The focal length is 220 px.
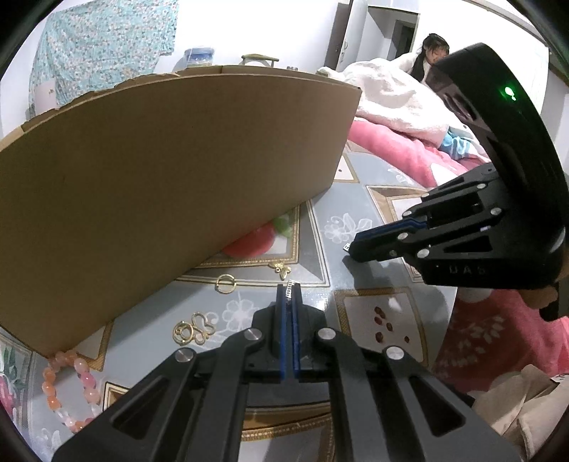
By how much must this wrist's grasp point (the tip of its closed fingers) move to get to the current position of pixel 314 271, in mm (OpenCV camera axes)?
(21, -13, 19)

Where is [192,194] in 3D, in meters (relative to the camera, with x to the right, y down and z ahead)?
(-0.044, -0.022, 0.097)

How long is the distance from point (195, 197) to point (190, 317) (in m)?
0.067

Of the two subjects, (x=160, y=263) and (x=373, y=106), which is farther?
(x=373, y=106)

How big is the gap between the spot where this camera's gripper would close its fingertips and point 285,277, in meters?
0.015

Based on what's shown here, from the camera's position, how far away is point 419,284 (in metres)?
0.154

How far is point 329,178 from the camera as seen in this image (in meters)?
0.213

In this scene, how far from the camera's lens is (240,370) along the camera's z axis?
6.0 centimetres

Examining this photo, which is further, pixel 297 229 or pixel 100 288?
pixel 297 229

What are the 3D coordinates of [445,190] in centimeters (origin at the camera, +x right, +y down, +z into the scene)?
(12.1, -3.7, 13.0)

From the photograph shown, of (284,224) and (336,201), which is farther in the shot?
(336,201)

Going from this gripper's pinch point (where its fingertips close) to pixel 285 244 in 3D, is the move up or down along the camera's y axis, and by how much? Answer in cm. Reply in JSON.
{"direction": "up", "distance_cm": 3.1}

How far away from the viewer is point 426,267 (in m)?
0.094

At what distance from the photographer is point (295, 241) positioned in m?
0.167

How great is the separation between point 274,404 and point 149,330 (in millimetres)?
79

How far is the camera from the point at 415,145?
378 millimetres

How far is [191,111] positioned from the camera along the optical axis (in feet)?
0.220

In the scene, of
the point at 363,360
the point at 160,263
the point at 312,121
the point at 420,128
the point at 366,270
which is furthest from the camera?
the point at 420,128

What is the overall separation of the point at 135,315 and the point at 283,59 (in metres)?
2.502

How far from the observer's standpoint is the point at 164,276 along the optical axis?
0.377 ft

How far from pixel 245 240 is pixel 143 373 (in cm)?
11.4

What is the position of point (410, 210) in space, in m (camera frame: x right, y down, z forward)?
(0.094, -0.022, 0.144)

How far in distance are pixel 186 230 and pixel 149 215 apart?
0.087ft

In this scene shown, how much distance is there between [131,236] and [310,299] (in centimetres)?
10.8

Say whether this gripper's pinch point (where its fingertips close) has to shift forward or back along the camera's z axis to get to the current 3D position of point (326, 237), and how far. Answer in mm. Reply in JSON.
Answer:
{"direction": "forward", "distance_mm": 46}

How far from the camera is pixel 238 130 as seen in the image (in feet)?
0.301

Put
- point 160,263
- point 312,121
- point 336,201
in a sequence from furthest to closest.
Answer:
1. point 336,201
2. point 312,121
3. point 160,263
